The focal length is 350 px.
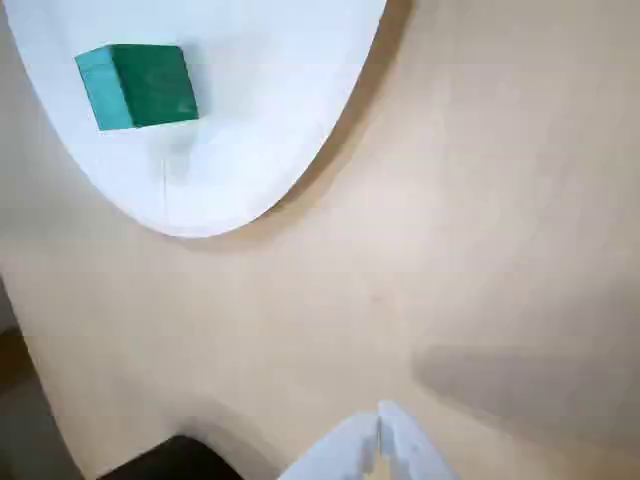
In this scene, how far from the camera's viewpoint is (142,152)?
0.13 meters

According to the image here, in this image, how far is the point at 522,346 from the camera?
71mm

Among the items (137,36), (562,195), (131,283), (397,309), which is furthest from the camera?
(131,283)

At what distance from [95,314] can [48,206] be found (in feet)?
0.23

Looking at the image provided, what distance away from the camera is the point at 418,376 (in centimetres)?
8.7

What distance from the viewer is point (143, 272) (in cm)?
16.0

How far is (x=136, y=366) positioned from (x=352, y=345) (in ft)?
0.48

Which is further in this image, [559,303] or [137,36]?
[137,36]

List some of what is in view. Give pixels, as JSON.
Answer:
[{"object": "dish", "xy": [280, 120]}]

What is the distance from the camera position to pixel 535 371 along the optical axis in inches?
2.80

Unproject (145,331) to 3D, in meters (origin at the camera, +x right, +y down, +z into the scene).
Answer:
(-0.074, 0.035, 0.176)

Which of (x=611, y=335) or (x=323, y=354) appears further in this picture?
(x=323, y=354)

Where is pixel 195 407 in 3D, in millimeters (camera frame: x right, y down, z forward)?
(-45, 68, 164)

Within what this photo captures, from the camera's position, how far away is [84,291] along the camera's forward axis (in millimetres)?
214

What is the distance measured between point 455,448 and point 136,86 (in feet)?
0.41

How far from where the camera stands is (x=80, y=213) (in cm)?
18.4

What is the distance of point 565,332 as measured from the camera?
6.6 centimetres

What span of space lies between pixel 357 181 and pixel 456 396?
0.06m
